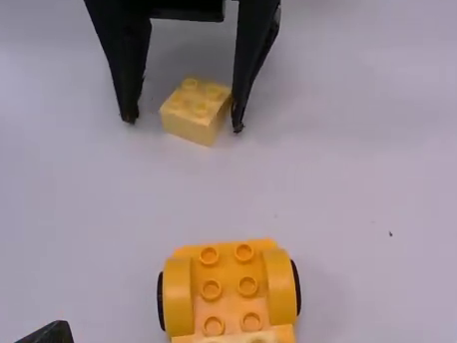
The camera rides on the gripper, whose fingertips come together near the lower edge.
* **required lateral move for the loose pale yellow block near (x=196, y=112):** left
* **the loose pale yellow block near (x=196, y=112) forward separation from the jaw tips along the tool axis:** 0.160 m
